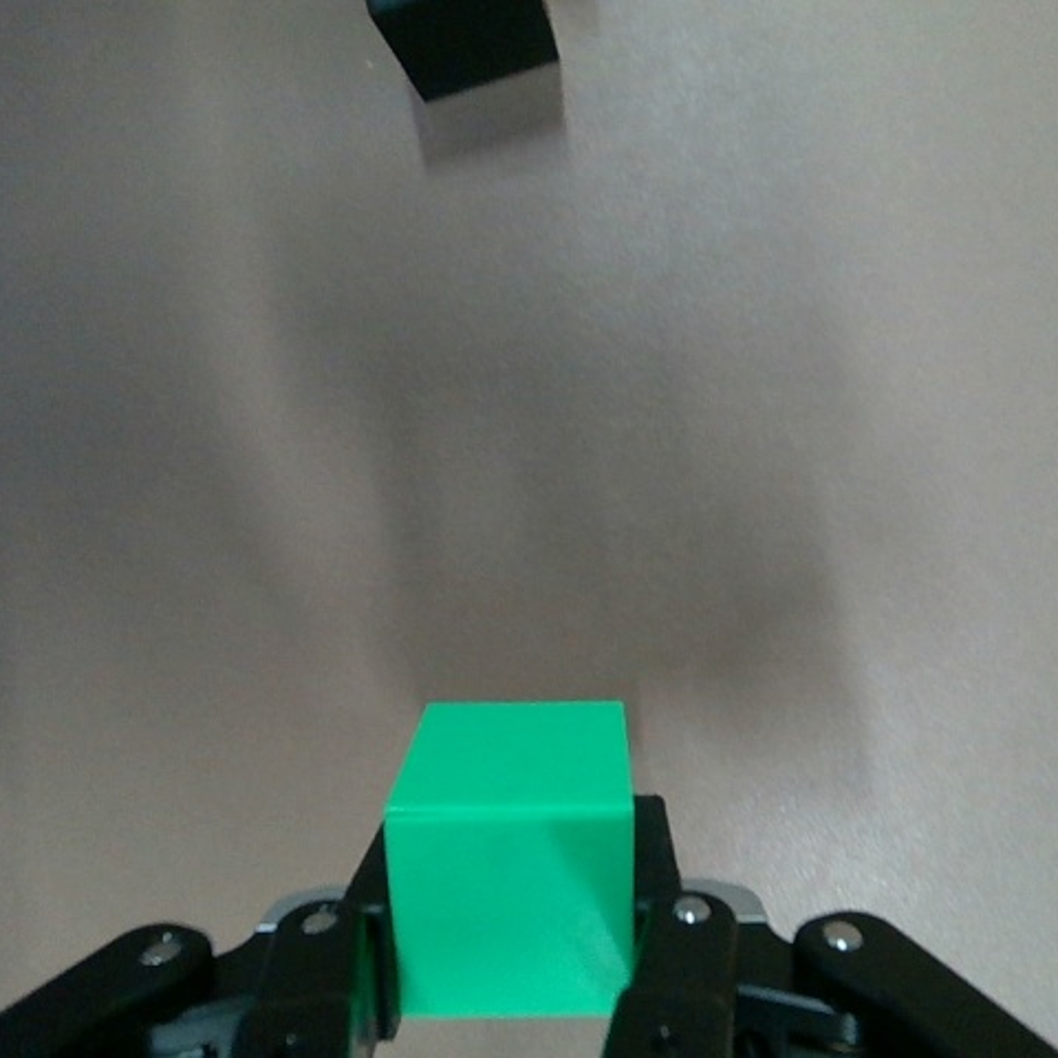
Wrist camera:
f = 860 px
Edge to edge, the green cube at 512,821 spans 34 mm.
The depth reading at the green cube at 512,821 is 118 mm.
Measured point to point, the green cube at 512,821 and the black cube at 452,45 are 161 mm apart.
